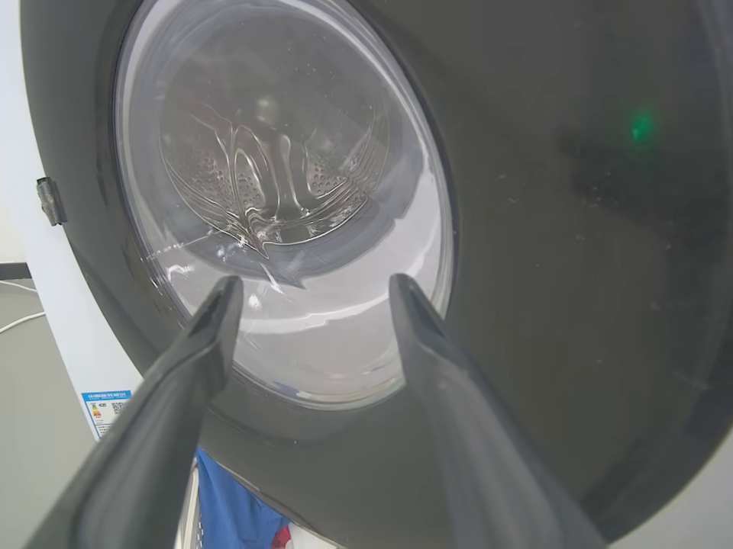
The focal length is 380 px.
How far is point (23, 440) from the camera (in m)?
0.618
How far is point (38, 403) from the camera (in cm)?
68.3
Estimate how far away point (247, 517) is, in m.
0.443
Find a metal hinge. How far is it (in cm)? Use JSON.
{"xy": [50, 199], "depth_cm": 36.5}
